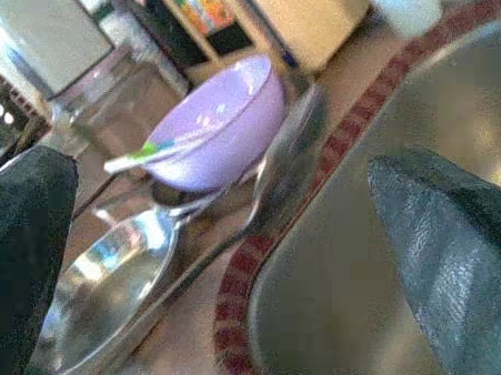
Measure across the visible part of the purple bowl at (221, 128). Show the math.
Physical size ≈ 12.4 cm
Edge pixels: (162, 181), (278, 79)
Apparent size = √((278 − 162)² + (181 − 79)²) = 154 px
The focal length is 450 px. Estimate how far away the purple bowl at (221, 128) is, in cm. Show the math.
Distance = focal length × physical size ÷ apparent size = 450 × 12.4 ÷ 154 = 36.2 cm
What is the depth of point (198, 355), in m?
0.252
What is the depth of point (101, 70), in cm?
50.0
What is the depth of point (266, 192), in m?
0.328
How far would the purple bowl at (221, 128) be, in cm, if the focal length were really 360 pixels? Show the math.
Distance = focal length × physical size ÷ apparent size = 360 × 12.4 ÷ 154 = 29.0 cm
